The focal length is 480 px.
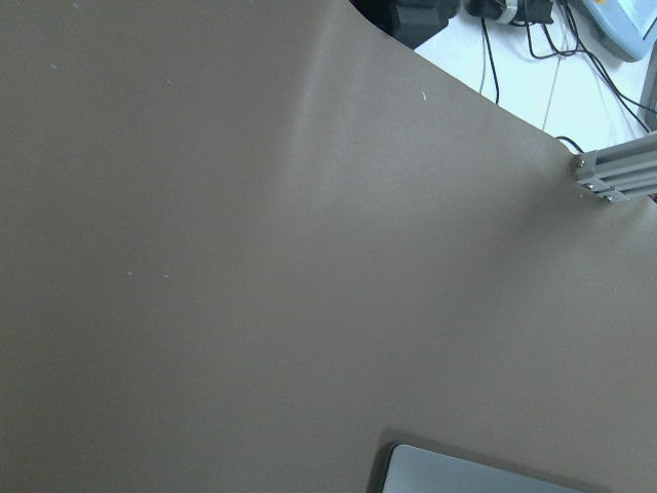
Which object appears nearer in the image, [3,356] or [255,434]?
[3,356]

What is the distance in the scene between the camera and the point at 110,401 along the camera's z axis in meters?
0.312

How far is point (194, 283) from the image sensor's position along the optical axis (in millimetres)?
336

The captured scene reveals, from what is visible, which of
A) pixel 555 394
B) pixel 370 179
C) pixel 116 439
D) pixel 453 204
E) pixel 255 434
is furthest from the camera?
pixel 555 394

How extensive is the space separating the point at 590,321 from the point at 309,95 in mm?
371

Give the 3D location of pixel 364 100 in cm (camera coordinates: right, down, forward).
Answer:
(3.0, -12.4, 39.8)

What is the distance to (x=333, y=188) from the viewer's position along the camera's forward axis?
38.3 centimetres

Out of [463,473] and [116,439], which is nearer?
[116,439]

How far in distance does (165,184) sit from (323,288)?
0.460 feet

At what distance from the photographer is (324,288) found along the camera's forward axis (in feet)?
1.235

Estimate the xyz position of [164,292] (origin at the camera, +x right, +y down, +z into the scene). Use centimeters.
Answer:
(-11.3, 2.9, 32.7)

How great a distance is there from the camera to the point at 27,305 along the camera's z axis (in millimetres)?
294

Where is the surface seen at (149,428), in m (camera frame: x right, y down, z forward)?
(-0.121, 0.121, 0.320)

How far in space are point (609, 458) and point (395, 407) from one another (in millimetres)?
278

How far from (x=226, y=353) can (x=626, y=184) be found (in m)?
0.425

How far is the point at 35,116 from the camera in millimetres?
299

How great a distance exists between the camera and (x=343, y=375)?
38.0 centimetres

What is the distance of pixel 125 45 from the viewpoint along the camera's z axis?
0.323 metres

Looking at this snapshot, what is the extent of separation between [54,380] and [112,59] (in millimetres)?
212

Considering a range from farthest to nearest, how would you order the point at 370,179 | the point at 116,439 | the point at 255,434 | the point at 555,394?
the point at 555,394 → the point at 370,179 → the point at 255,434 → the point at 116,439

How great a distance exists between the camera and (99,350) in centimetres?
31.0

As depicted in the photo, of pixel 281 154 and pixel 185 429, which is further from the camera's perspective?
pixel 281 154

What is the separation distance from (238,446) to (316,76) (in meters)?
0.287
